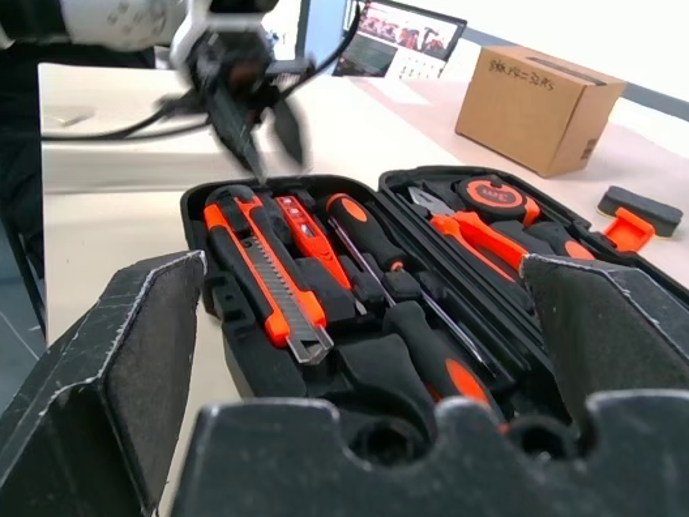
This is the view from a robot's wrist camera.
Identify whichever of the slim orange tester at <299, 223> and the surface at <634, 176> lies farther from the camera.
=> surface at <634, 176>
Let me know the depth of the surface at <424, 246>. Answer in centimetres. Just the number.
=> 32.4
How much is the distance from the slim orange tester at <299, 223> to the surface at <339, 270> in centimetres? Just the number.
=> 4.8
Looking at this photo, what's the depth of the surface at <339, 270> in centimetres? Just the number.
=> 30.3
